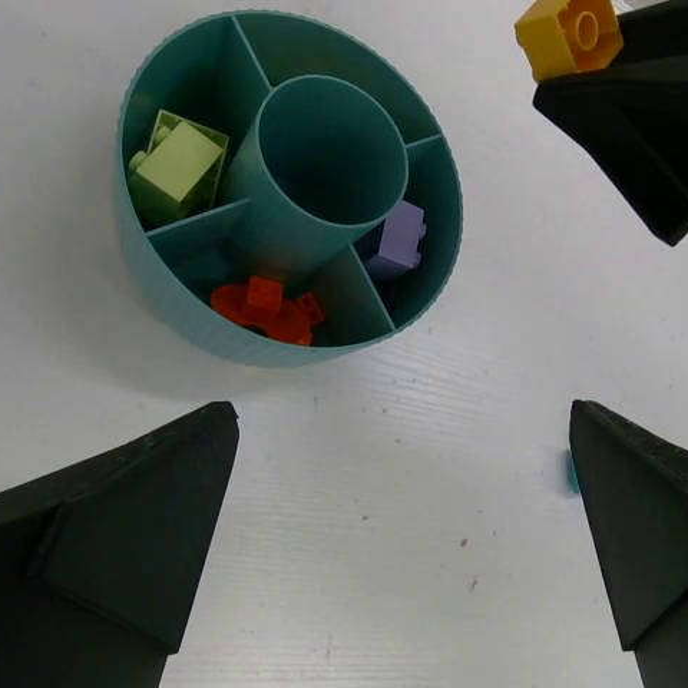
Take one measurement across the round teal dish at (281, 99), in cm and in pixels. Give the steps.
Actual span ≈ 15.1 cm
Edges: (115, 189), (459, 189)
Span in pixels = 459 - 115 = 344 px
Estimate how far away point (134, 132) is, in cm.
22.5
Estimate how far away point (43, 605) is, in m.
0.076
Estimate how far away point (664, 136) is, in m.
0.190
